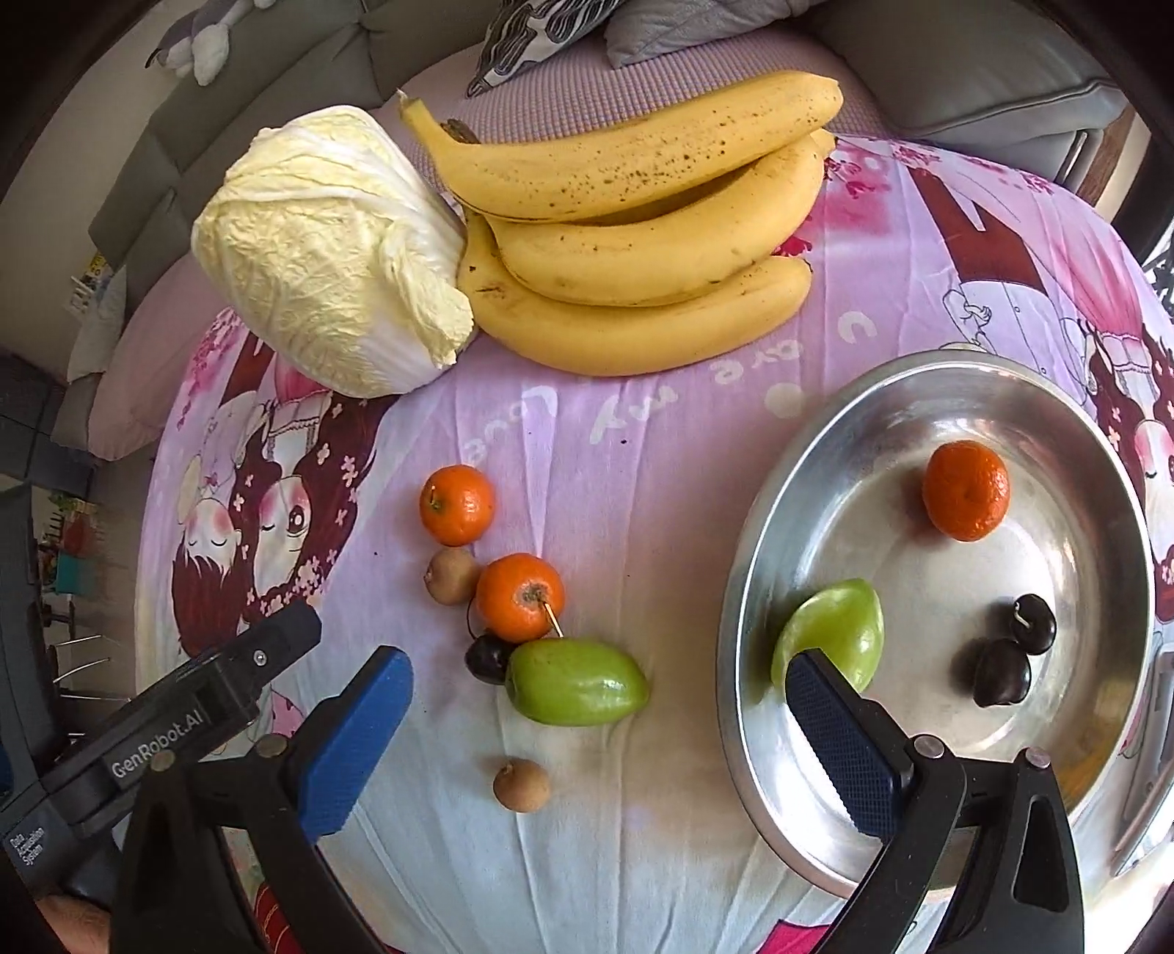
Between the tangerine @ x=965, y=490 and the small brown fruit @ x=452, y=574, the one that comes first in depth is the tangerine.
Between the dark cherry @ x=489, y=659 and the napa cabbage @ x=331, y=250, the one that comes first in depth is the napa cabbage.
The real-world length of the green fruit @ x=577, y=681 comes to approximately 56 mm.
